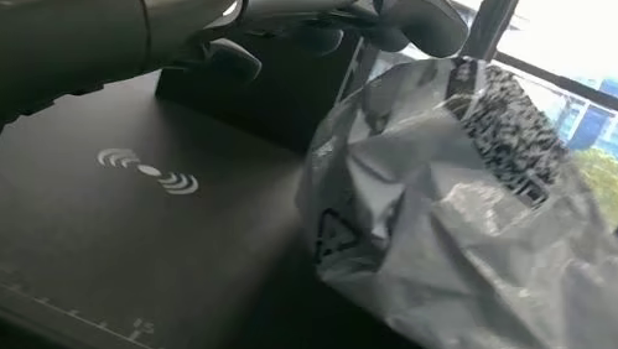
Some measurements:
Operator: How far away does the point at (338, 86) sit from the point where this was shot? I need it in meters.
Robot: 0.437 m.
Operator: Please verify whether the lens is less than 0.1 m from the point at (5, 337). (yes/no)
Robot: No.
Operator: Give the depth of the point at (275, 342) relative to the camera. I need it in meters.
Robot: 0.191 m.
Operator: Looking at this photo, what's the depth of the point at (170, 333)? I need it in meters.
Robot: 0.175 m.
